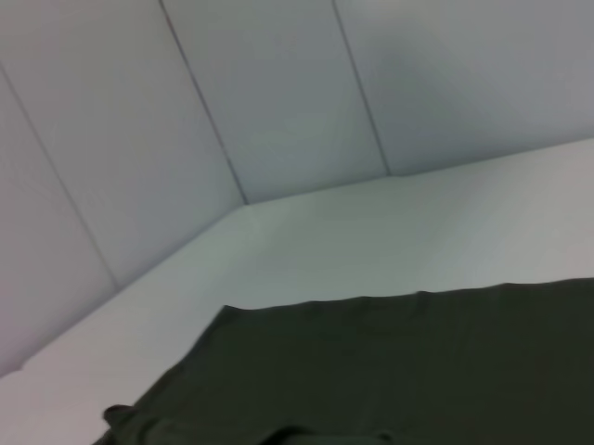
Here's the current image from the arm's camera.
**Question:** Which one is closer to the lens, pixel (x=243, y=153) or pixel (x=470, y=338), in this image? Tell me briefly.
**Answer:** That would be pixel (x=470, y=338).

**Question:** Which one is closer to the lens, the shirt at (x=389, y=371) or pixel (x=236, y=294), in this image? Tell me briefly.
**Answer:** That would be the shirt at (x=389, y=371).

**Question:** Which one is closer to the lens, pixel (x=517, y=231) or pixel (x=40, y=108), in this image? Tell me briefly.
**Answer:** That would be pixel (x=517, y=231).

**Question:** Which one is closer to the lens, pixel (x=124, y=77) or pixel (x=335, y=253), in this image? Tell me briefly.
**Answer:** That would be pixel (x=335, y=253).

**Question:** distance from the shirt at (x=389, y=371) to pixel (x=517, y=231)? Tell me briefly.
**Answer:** About 10.5 inches.

